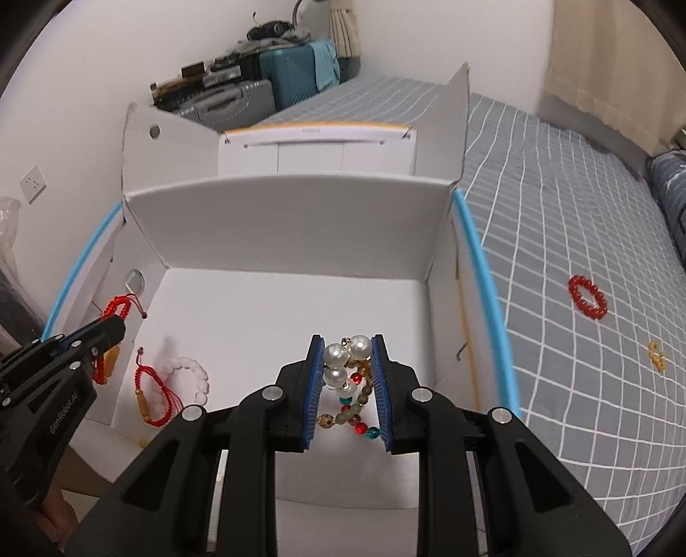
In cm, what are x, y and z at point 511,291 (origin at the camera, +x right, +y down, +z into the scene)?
(18.9, 1.5, 26.7)

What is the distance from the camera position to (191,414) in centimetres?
6.0

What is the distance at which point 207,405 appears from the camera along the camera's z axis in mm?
192

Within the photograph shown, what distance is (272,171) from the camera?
40.4 centimetres

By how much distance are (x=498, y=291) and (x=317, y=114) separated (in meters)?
0.74

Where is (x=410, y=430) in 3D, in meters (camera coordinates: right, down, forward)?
(0.017, 0.043, 0.065)

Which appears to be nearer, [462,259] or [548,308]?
[462,259]

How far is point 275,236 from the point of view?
0.24 metres

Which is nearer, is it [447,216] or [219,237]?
[447,216]

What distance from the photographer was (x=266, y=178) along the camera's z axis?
0.19 metres

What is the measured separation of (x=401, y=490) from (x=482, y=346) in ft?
0.44

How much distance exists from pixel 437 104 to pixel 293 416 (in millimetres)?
328

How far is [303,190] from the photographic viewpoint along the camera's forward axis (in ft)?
0.66

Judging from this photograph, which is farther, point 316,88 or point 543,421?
point 316,88

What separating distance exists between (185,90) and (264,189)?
81.2cm

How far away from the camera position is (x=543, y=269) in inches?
11.50

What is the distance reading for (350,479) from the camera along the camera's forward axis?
0.16 metres
